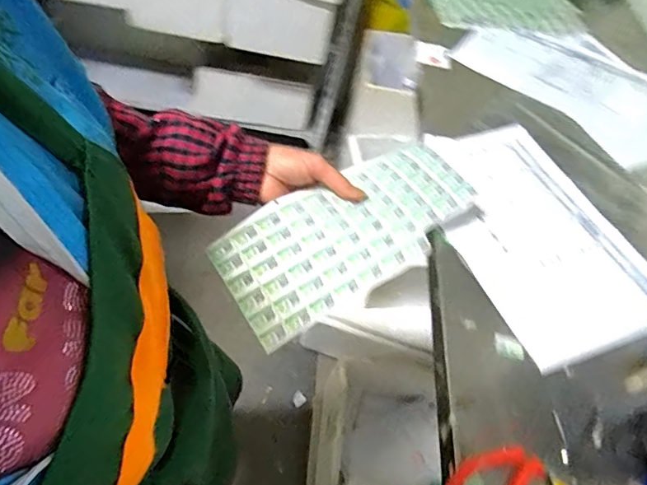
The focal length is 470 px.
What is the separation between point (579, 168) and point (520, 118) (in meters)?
0.106

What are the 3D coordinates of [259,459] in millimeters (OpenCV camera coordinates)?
(-178, 598, 1289)

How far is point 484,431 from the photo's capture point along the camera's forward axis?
0.404 meters

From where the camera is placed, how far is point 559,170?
0.622 m

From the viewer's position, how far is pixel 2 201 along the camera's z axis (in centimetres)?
20.2

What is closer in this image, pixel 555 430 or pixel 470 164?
pixel 555 430

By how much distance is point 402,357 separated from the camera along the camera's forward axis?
120.8cm

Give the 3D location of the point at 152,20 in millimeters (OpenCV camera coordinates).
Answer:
(-523, -681, 1419)

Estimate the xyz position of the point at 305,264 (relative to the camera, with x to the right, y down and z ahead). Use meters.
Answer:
(-0.019, 0.022, 0.471)

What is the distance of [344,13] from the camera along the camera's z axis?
143.1 centimetres

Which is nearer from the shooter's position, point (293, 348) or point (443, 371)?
point (443, 371)

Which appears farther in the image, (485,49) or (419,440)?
(419,440)

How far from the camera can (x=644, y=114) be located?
2.383 ft

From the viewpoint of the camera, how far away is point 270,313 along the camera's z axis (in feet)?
1.499

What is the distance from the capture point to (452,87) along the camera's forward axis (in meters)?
0.718

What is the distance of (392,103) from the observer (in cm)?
135.1

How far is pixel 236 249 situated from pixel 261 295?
5.4 cm

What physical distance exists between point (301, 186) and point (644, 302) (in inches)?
15.07

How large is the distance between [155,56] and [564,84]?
1456mm

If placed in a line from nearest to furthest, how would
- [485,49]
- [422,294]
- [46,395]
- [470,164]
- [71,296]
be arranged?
[46,395]
[71,296]
[470,164]
[485,49]
[422,294]

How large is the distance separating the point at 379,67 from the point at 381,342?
2.942 ft

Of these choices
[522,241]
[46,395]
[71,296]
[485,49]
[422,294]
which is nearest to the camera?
[46,395]

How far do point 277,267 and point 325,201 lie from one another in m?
0.092
